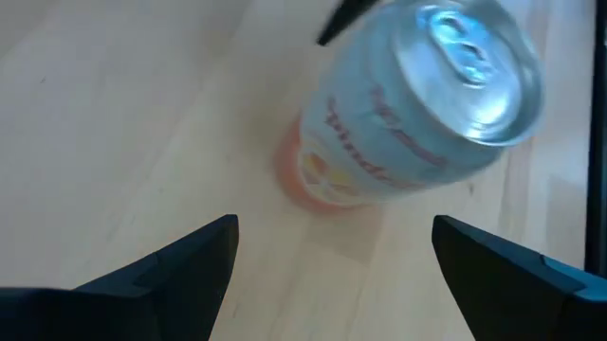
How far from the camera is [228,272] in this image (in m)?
0.09

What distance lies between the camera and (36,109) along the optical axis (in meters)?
0.16

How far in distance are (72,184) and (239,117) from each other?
9.6 centimetres

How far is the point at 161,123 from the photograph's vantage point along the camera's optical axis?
0.584ft

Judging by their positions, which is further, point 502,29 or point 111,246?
point 111,246

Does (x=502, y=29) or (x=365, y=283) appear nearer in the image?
(x=502, y=29)

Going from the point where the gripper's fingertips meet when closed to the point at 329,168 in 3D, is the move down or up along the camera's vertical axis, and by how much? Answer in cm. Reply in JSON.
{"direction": "up", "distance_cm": 2.1}

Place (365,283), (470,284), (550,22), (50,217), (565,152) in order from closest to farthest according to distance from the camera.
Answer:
(470,284) → (50,217) → (365,283) → (565,152) → (550,22)

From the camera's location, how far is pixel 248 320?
16.7 centimetres

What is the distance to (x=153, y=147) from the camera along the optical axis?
0.17 meters

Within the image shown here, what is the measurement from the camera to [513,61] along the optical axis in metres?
0.10

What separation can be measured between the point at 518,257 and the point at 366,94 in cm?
6.2

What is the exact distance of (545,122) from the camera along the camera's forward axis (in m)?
0.28

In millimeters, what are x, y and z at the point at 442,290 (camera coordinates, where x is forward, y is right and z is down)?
(206, 92, 79)

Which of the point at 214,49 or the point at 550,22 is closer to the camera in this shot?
the point at 214,49

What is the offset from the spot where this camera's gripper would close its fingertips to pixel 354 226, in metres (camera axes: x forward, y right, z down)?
(0.089, 0.021, 0.015)

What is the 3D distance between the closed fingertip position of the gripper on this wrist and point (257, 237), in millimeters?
81

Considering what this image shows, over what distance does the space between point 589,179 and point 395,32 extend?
0.992ft

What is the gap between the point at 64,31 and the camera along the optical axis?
0.17 metres

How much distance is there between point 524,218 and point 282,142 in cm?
20.3

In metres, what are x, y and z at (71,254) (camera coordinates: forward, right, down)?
(0.150, -0.116, 0.040)

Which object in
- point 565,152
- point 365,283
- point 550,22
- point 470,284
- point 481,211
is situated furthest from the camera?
point 550,22

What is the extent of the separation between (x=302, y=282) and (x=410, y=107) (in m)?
0.13

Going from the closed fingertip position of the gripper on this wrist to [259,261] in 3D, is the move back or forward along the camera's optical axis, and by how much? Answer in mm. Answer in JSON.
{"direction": "forward", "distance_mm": 66}

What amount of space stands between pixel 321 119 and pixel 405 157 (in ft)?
0.13

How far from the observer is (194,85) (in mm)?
189

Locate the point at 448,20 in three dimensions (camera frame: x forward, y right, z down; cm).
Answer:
(9.8, 4.6, -5.0)
